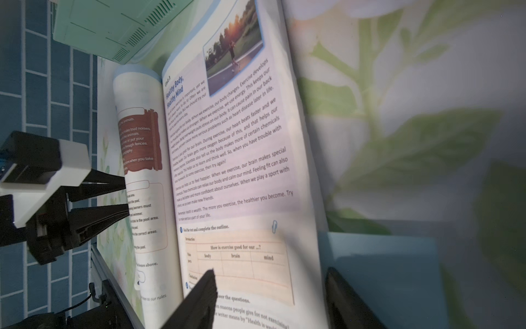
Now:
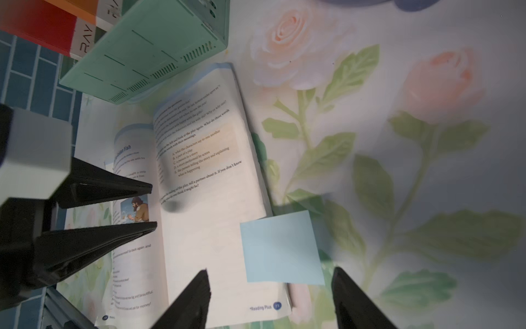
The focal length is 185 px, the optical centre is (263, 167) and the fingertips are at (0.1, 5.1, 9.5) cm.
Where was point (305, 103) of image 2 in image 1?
[375, 45]
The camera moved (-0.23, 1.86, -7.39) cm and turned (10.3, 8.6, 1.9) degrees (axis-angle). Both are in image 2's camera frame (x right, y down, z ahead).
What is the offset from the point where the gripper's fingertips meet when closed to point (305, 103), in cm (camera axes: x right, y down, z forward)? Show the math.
Same point in image 1: (375, 45)
Lens distortion: small
With the camera's turn undone = (375, 45) rotated by (-10.3, -8.6, -1.9) degrees = (329, 92)
Disparity in x = 329 - 305 = 24 px
Pixels from centre = 329 - 263 = 66 px
Depth = (focal length * move right - pixels from centre * move ahead) / disparity = (185 * (-0.23) - 66 * (-7.39)) / 24 = (-42.55 - (-487.74)) / 24 = 445.19 / 24 = 18.5 cm
Right of the camera ~ 4.3 cm
Down from the camera ~ -6.0 cm
From the fingertips = (right, down, depth) - fingertips = (4.3, -6.0, 18.5) - (0.1, 5.1, 9.5) = (4.2, -11.1, 9.0) cm
Between the fingers? no
